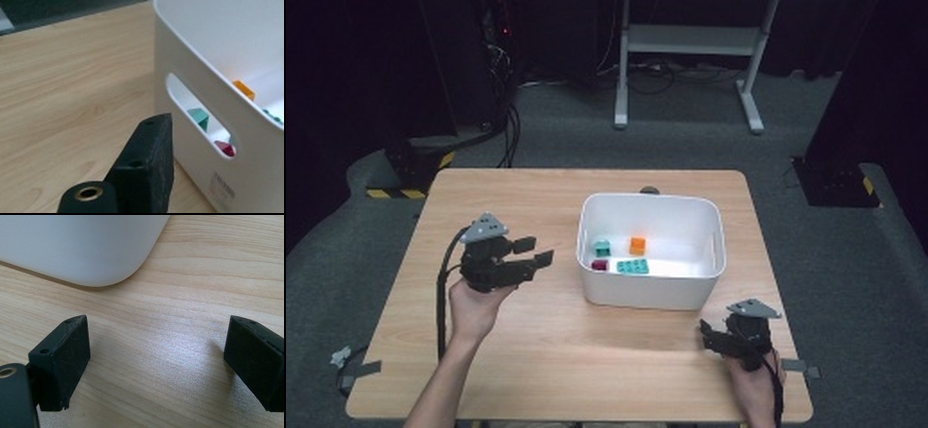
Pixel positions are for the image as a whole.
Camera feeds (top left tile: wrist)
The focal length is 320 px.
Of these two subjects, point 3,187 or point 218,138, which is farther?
point 218,138

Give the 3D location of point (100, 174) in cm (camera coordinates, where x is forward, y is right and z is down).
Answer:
(30.6, -3.7, 6.4)

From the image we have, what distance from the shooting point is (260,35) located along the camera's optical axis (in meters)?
0.349

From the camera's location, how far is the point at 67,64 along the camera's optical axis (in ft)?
1.364

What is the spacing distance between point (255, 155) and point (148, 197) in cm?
12.6

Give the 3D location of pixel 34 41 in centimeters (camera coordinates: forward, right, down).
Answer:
(44.5, -13.4, -8.3)

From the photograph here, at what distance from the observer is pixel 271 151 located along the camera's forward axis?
16.7 centimetres

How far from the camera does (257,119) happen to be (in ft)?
0.540

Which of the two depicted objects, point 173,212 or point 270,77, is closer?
point 173,212

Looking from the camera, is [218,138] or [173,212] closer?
[173,212]

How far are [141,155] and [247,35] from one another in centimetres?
29.9

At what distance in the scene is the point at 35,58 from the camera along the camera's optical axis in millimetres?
422

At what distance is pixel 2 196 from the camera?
29.3 cm

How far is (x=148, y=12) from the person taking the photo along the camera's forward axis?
510mm

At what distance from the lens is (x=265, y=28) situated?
345mm

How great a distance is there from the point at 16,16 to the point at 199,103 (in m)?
1.480

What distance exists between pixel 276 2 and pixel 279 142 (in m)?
0.225

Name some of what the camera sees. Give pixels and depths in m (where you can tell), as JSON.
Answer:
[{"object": "orange block", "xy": [244, 87]}, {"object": "red block", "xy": [225, 148]}, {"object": "bin", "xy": [277, 136], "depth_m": 0.157}, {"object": "teal block", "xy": [199, 118]}]
